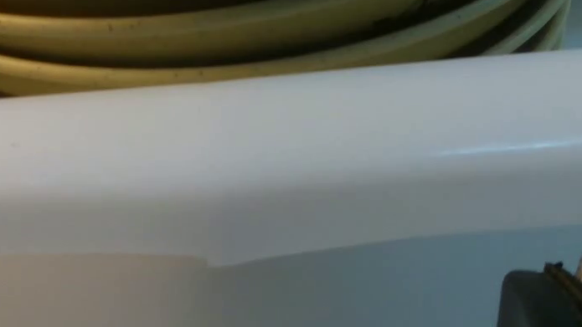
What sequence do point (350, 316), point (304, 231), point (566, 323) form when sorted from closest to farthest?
1. point (566, 323)
2. point (304, 231)
3. point (350, 316)

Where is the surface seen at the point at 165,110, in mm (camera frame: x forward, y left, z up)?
(135, 23, 9)

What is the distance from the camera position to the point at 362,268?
0.17m

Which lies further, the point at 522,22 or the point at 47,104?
the point at 522,22

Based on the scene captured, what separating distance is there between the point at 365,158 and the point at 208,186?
26 millimetres

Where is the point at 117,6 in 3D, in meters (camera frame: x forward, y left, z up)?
(0.159, 0.037, 0.033)

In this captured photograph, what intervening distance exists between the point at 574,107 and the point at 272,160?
0.05 metres

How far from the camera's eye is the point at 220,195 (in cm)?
12.5

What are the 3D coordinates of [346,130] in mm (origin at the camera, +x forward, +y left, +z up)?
(128, -9, 6)

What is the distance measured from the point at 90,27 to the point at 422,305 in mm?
99

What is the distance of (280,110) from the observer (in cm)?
13.3

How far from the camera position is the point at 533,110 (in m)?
0.13

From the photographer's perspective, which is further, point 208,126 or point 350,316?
point 350,316

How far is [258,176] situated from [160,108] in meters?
0.02

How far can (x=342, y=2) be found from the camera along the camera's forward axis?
6.13 inches

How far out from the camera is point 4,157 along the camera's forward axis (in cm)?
12.8

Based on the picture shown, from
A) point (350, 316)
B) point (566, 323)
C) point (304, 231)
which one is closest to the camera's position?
point (566, 323)

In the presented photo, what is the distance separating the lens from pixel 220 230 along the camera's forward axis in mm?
127

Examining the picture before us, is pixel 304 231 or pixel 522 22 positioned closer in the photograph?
pixel 304 231

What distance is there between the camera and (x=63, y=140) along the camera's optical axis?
0.13m

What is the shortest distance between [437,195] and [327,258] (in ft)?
0.15

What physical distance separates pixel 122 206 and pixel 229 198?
18 mm

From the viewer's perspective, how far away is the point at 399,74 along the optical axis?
0.456ft
